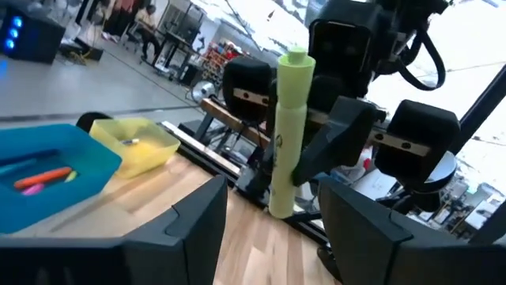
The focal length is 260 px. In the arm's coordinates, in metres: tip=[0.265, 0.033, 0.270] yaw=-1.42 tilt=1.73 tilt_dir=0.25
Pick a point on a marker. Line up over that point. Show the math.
Marker: at (286, 135)
Spot straight below the gripper: below the image
Offset right in the image: about -0.002 m
Offset up in the image: about 0.045 m
Image right, in the arm's axes = (cos(yaw), sin(yaw)) = (cos(-1.42), sin(-1.42)) = (0.150, -0.989)
Image up, in the arm's axes = (-sin(yaw), cos(yaw)) = (0.989, 0.150)
Move = offset right * image right + offset up * image up = -0.002 * (0.150, -0.989) + 0.045 * (0.989, 0.150) = (0.044, 0.009) m
Target = tip + move = (0.265, 0.033) + (0.044, 0.009) = (0.309, 0.042) m
Length of the move = sqrt(0.044^2 + 0.009^2) = 0.045 m
Lined up already (within 0.02 m)? 0.045 >= 0.02, so no
